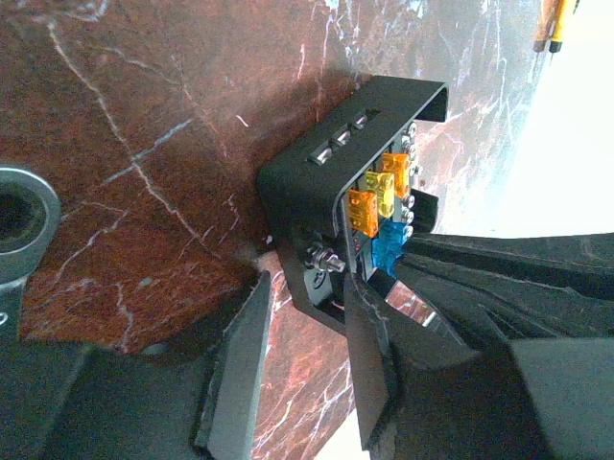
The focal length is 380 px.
camera-nearest of the spot at pixel <63, 104> and the blue fuse located at <386, 247> - the spot at pixel <63, 104>
further back: the spot at pixel <363, 295> or the spot at pixel <127, 23> - the spot at pixel <363, 295>
deeper object, the spot at pixel <555, 300> vs the spot at pixel <10, 48> - the spot at pixel <555, 300>
the spot at pixel <293, 78> range from camera - 12.6 centimeters
the spot at pixel <352, 305> camera distance - 12.1 centimeters
d(the blue fuse located at <386, 247>, the spot at pixel <555, 300>) - 6.6 centimeters
